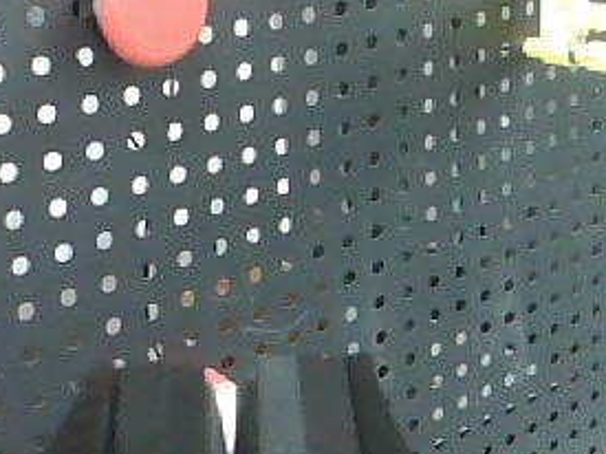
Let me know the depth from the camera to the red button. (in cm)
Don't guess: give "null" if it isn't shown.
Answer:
32.4
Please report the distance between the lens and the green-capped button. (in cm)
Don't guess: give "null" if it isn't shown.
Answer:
null
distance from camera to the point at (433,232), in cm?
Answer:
46.4
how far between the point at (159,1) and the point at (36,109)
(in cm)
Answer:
5.1
